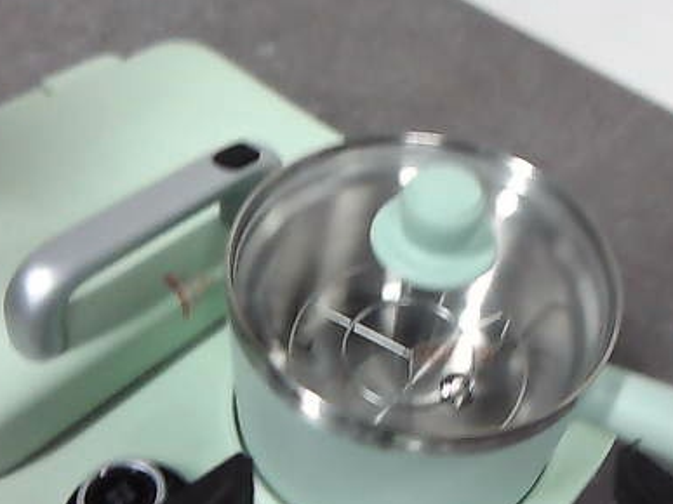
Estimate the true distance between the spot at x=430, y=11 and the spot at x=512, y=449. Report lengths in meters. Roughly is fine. I get 0.54 m.
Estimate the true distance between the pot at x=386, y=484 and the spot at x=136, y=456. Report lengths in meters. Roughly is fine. I get 0.12 m.
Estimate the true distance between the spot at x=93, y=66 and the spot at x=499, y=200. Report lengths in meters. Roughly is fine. I get 0.26 m.
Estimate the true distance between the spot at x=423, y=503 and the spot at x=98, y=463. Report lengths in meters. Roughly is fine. I get 0.14 m.
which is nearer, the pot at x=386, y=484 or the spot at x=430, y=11 The pot at x=386, y=484, it seems.
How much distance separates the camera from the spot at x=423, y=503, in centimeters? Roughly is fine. The camera is 29 cm from the spot at x=423, y=503.
